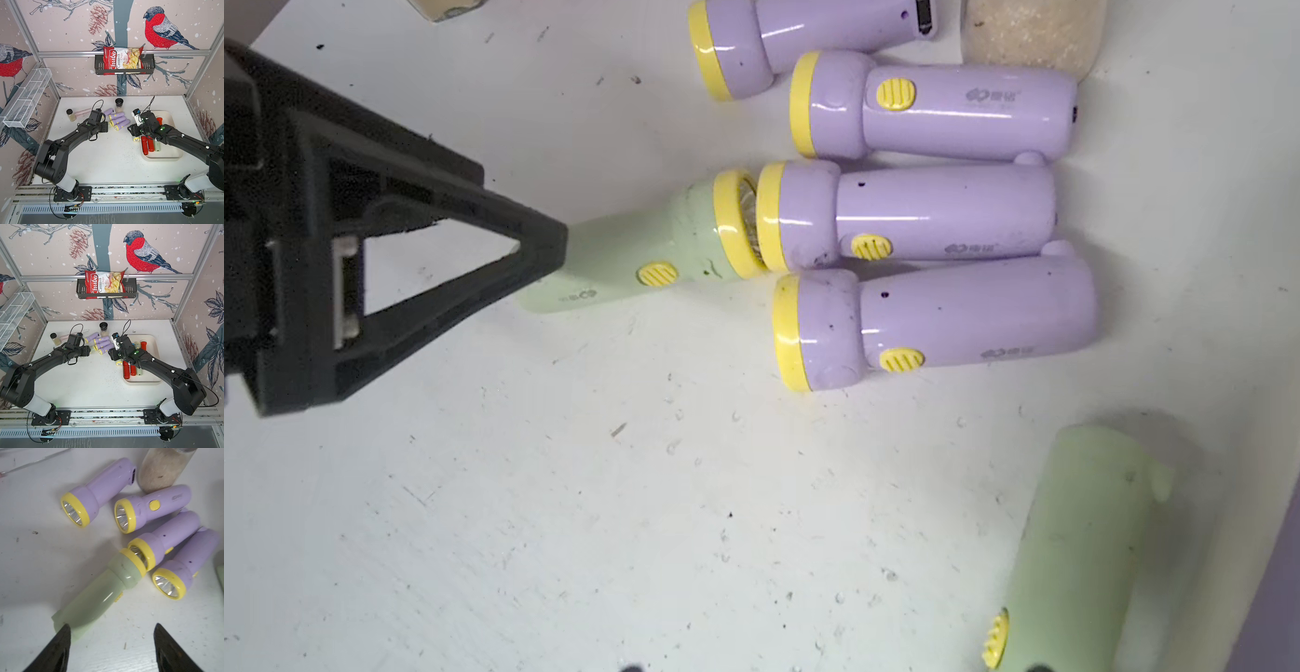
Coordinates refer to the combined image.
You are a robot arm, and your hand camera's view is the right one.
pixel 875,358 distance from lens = 0.238 m
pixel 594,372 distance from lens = 0.312 m
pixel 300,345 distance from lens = 0.168 m
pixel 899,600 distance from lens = 0.233 m
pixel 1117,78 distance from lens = 0.276 m
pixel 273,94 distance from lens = 0.204 m
